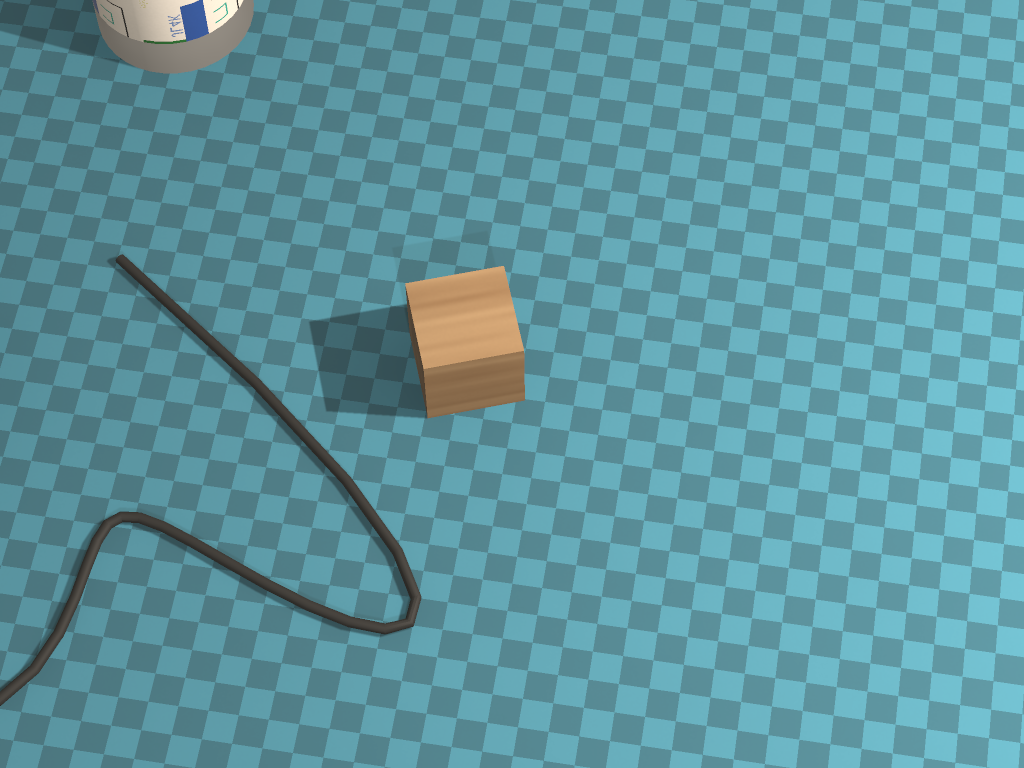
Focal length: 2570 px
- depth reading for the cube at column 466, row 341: 71.1 centimetres
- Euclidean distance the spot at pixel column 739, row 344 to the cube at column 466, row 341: 8.4 centimetres
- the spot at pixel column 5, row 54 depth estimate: 79.7 centimetres
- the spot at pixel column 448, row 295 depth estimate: 71.9 centimetres
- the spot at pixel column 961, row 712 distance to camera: 68.6 centimetres
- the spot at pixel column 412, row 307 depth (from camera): 71.7 centimetres
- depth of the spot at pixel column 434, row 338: 71.2 centimetres
